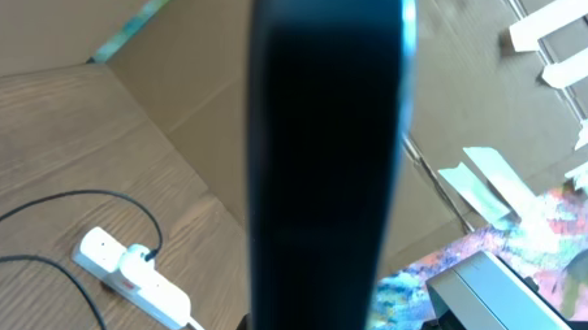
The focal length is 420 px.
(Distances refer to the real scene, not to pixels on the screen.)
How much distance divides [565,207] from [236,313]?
0.761 m

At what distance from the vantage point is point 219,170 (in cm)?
99.2

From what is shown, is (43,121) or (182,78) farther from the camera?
(182,78)

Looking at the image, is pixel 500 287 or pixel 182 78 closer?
pixel 500 287

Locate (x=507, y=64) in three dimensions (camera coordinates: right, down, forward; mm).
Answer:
(429, -202, 878)

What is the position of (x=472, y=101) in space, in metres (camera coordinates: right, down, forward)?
(0.372, -0.131, 0.906)

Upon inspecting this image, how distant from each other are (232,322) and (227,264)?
135mm

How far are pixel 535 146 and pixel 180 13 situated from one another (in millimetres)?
804

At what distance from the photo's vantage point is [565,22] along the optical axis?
2.777 feet

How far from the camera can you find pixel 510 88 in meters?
0.891

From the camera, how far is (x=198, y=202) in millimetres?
929

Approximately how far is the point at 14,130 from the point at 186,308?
37.8 centimetres

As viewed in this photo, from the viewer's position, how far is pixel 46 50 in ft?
2.277

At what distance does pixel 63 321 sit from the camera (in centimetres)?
50.1

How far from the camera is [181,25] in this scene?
905 mm

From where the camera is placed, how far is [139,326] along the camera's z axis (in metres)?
0.595

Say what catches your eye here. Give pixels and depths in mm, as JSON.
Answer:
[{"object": "cardboard wall", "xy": [14, 17], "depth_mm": 551}, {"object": "socket", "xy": [134, 276], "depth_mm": 577}]

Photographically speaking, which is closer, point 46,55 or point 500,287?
point 500,287
